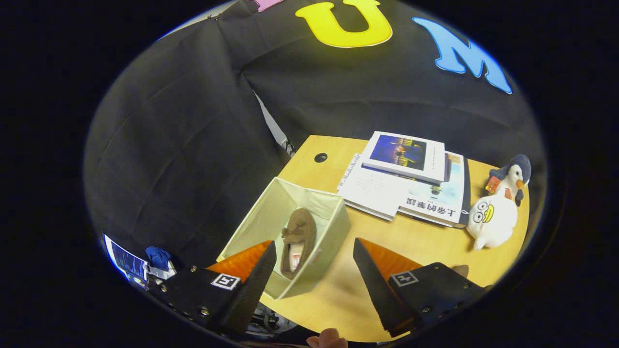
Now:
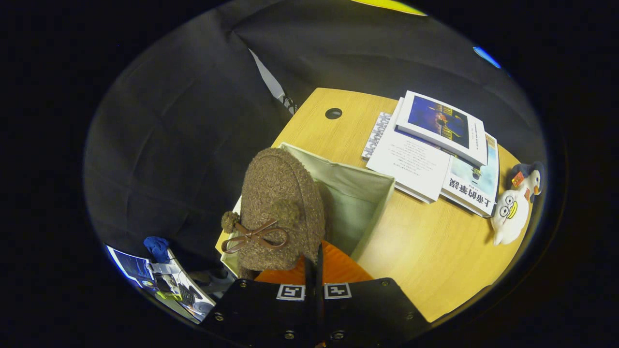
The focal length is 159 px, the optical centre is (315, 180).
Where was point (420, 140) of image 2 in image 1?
[381, 171]
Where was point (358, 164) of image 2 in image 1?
hidden
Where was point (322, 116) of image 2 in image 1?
[312, 160]
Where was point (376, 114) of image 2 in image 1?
[352, 155]
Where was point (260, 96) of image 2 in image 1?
[265, 141]
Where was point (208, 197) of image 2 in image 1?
[214, 224]
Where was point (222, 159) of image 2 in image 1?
[230, 192]
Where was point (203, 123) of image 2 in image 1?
[216, 159]
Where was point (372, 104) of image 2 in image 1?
[351, 147]
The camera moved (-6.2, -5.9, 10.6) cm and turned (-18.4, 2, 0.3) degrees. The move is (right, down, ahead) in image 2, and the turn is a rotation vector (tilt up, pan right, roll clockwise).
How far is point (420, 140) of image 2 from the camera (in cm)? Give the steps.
Match in image 1: (381, 171)
Lens distortion: too large to triangulate
Depth by eye ≈ 28.2 cm
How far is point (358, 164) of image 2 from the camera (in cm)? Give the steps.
Match in image 1: hidden, so can't triangulate
Depth by eye ≈ 39.1 cm
